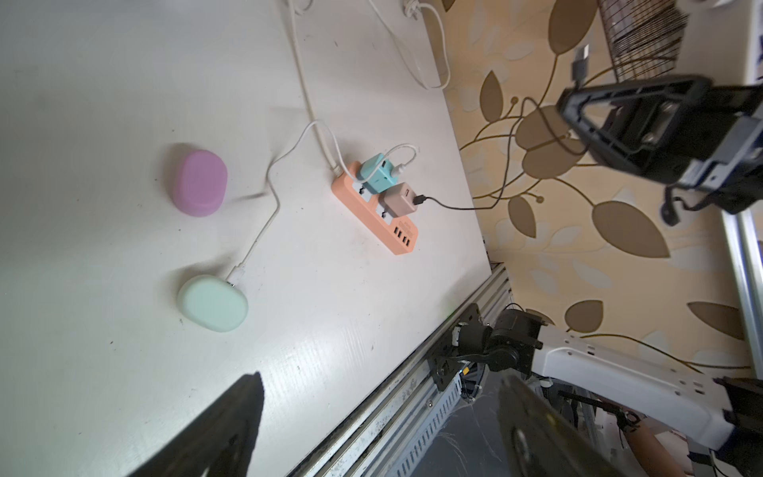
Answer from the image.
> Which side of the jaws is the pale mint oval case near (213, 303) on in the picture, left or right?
left
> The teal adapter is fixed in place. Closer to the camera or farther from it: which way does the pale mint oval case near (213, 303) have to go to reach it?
farther
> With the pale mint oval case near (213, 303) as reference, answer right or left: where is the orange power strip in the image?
right
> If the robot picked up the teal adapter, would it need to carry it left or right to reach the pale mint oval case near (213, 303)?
left
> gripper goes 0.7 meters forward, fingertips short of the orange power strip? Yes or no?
no
